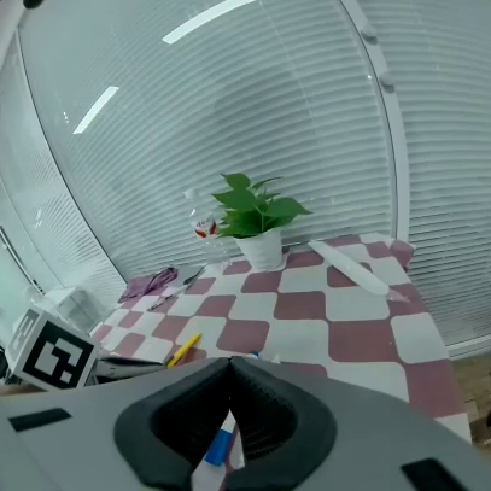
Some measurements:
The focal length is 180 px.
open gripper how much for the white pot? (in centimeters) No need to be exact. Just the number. 8
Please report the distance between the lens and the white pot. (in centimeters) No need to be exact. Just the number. 39
